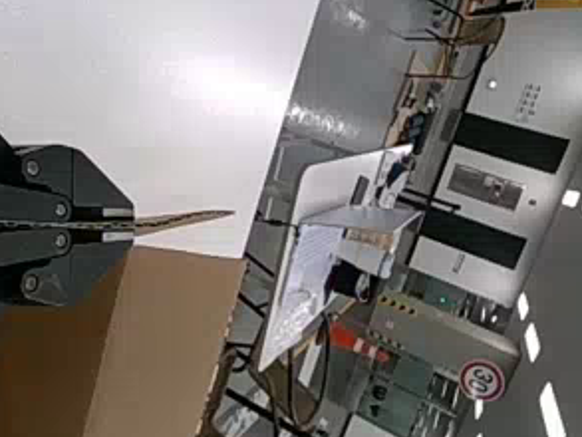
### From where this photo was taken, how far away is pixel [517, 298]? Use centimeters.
912.6cm

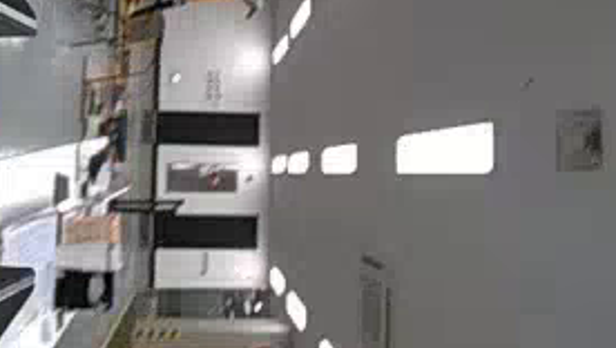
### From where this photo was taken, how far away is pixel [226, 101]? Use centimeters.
882.8cm

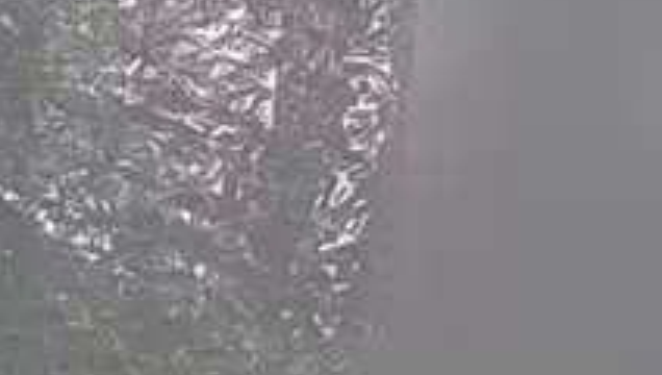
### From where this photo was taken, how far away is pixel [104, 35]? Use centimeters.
21.5cm

